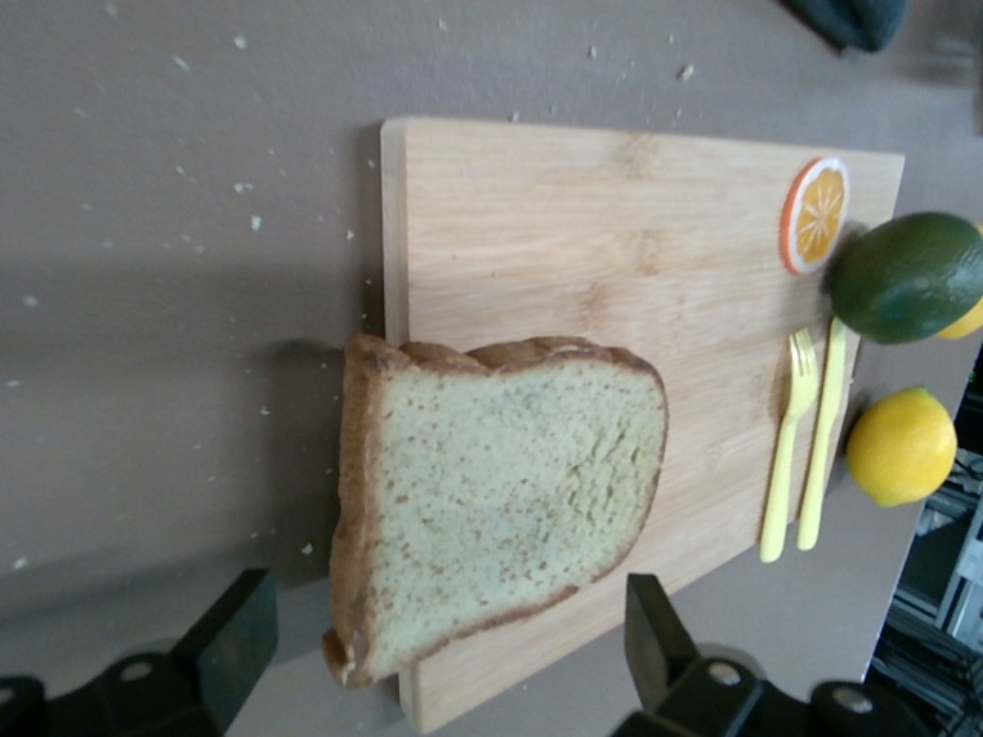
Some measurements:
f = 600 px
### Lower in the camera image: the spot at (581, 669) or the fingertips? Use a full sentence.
The spot at (581, 669) is lower in the camera image.

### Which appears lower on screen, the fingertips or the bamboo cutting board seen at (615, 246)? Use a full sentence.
The fingertips are lower in the photo.

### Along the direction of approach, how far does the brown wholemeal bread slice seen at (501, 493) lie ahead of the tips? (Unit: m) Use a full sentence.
Along the gripper's pointing direction, the brown wholemeal bread slice seen at (501, 493) lies ahead of the fingertips by 0.044m.

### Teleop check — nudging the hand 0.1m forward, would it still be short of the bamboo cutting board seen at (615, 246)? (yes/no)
no

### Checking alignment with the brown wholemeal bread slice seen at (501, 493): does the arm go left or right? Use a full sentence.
To center on the brown wholemeal bread slice seen at (501, 493), the arm must translate right.

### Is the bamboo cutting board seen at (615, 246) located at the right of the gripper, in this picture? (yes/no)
yes

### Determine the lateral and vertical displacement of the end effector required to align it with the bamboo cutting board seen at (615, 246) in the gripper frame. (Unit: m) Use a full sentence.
In the gripper's frame, pointing the fingers straight at the bamboo cutting board seen at (615, 246) calls for a shift of 0.058m right and 0.100m up.

